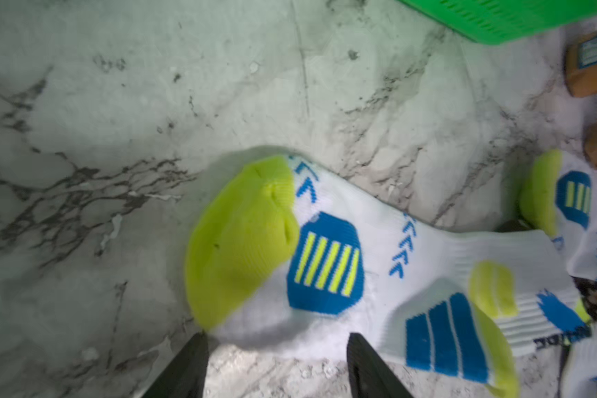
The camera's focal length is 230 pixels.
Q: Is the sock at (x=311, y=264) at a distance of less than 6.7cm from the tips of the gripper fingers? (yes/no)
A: Yes.
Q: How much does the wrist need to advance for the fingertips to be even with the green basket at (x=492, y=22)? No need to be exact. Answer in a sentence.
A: For the fingertips to be even with the green basket, the arm must advance 12cm.
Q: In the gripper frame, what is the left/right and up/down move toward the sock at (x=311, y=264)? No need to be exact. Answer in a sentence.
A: To line the gripper up with the sock at (x=311, y=264) in its own frame, it should move 2cm to the right and 2cm up.
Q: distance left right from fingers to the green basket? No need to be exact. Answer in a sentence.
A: The off-center distance of the green basket from the gripper centerline is 14cm to the right.
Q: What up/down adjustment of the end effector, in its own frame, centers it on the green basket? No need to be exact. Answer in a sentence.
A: In the wrist view, the vertical jog that puts the tool tip in line with the green basket is 12cm up.
